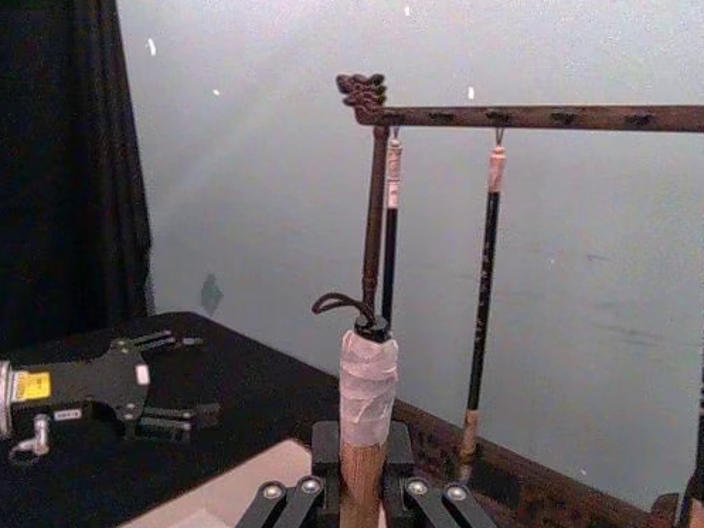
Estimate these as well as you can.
From the camera, how far is the spot at pixel x=598, y=200 (cm)? Format: JSON Answer: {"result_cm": 47.9}
The spot at pixel x=310, y=299 vs the spot at pixel x=387, y=313: how much deeper into the scene is the first (cm)? Format: JSON Answer: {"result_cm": 31.8}
Give me the direct distance from the spot at pixel x=598, y=479 to the spot at pixel x=598, y=200. Measure in cm. Format: JSON Answer: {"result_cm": 25.9}
Are the camera and the spot at pixel x=163, y=232 separated by more than 40 cm? Format: JSON Answer: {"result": true}
What depth does the camera see the spot at pixel x=584, y=282 at (cm)? Format: JSON Answer: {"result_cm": 50.0}
What's the z-distance of the spot at pixel x=153, y=258 from the camera (cm)? Format: JSON Answer: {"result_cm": 104.5}
How far away from the viewer does the spot at pixel x=598, y=479 sit (cm)? Format: JSON Answer: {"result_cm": 52.4}
Any idea how far the spot at pixel x=153, y=258 is from the spot at pixel x=387, y=313 (cm)? Format: JSON Answer: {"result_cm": 72.9}
